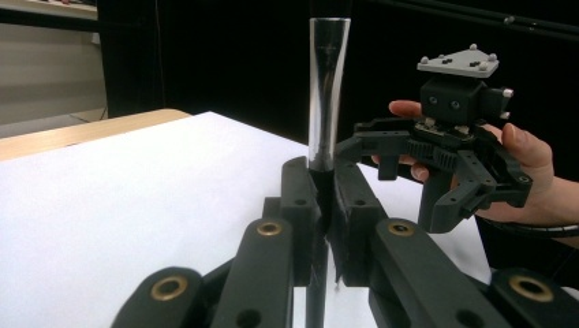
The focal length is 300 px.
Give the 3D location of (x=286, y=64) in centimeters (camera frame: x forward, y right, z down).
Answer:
(110.9, -1.5, -37.1)

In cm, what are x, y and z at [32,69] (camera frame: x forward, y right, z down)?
(129.6, -113.8, -41.9)

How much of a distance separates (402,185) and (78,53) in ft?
5.51

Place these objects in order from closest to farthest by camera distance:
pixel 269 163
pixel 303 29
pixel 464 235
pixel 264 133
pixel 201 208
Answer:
pixel 201 208
pixel 464 235
pixel 269 163
pixel 264 133
pixel 303 29

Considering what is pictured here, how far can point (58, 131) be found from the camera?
43.5 cm

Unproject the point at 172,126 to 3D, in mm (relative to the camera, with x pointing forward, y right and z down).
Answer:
(492, -195, -63)

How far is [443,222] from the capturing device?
0.18m

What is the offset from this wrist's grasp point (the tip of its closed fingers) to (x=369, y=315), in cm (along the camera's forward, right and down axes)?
(11.7, 5.2, 11.1)

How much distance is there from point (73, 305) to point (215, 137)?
0.33 m

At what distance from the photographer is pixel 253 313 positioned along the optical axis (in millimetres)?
48

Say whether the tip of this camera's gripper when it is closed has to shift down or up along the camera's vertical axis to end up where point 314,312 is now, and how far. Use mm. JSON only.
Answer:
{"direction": "down", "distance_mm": 51}

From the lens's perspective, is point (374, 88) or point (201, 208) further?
point (374, 88)

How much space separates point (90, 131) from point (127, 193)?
0.737ft

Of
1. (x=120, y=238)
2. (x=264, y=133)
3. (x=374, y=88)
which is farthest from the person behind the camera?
(x=374, y=88)

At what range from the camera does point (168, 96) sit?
143.9 centimetres

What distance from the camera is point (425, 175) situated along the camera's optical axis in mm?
278

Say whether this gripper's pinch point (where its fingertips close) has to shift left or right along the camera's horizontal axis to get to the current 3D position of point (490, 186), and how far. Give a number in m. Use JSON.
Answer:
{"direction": "right", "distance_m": 0.121}

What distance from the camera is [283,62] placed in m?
1.11

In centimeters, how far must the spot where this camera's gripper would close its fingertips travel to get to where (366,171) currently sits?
39.0

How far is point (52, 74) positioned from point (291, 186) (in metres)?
1.76

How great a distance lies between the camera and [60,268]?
0.680 ft

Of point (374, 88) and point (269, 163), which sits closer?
point (269, 163)

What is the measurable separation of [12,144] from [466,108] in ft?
1.69

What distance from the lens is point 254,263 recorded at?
0.06m

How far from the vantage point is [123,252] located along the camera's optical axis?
0.764 ft

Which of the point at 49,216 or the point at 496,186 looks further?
the point at 49,216

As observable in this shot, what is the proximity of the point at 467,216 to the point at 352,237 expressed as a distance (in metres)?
0.14
